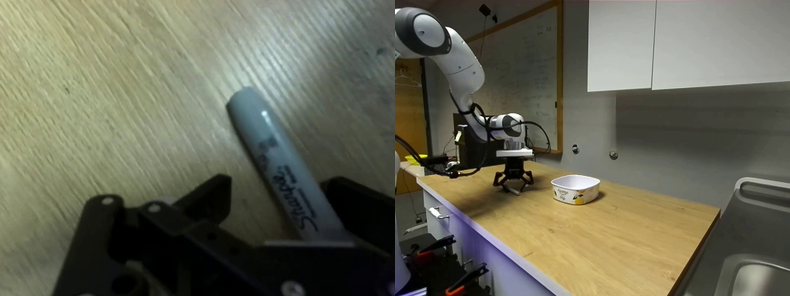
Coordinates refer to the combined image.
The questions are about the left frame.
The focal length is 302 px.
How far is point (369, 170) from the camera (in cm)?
15.1
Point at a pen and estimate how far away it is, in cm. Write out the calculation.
Pixel: (286, 168)
Opposite edges: (267, 182), (303, 160)
Span in pixels = sqrt((303 - 267)**2 + (182 - 160)**2) = 42 px
Actual span ~ 2.0 cm
Distance = focal length * actual span / span in pixels = 302 * 2.0 / 42 = 14.4 cm
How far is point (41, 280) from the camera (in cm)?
15.0
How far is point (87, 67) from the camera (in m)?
0.153
